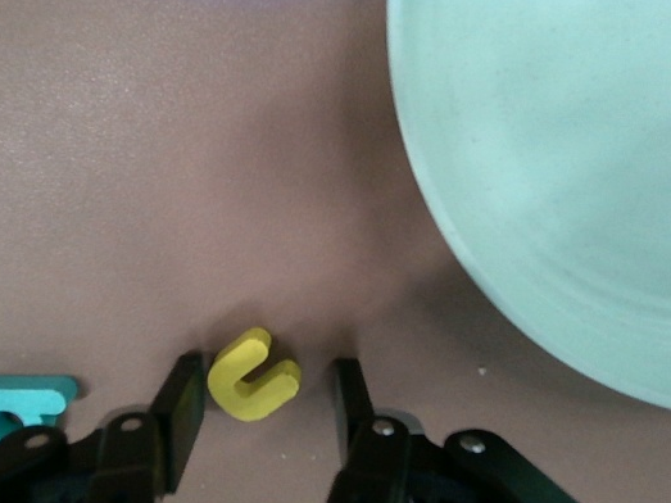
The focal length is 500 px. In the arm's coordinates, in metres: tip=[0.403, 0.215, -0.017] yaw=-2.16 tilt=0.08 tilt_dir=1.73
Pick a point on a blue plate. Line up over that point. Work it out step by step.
Blue plate: at (551, 17)
Where the gripper would land: (271, 385)
Error right in the image ~ 0.076 m
Error up in the image ~ 0.111 m
Image right, in the arm's axes = (cos(yaw), sin(yaw)) = (cos(-2.16), sin(-2.16)) = (-0.556, -0.831)
Image up, in the arm's axes = (-sin(yaw), cos(yaw)) = (0.831, -0.556)
Move = error right * image right + error up * image up = 0.076 * (-0.556, -0.831) + 0.111 * (0.831, -0.556) = (0.050, -0.125) m
New position = tip + move = (0.403, 0.215) + (0.050, -0.125) = (0.453, 0.090) m
Length of the move = sqrt(0.050**2 + (-0.125)**2) = 0.135 m
Lined up already (within 0.02 m)? 0.135 >= 0.02, so no
